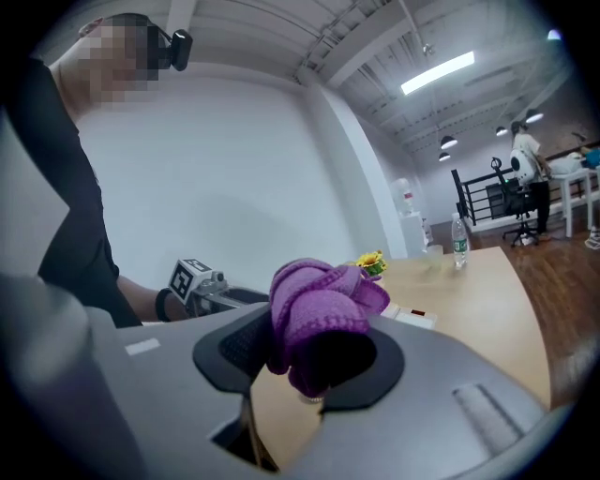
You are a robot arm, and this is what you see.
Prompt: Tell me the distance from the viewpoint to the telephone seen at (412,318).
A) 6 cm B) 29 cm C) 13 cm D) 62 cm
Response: B

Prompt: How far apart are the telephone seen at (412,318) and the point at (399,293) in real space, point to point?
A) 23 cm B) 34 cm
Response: A

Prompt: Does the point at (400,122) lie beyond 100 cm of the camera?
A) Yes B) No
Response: A

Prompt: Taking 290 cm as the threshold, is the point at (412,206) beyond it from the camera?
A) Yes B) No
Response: B

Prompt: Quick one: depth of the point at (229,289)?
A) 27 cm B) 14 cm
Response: A

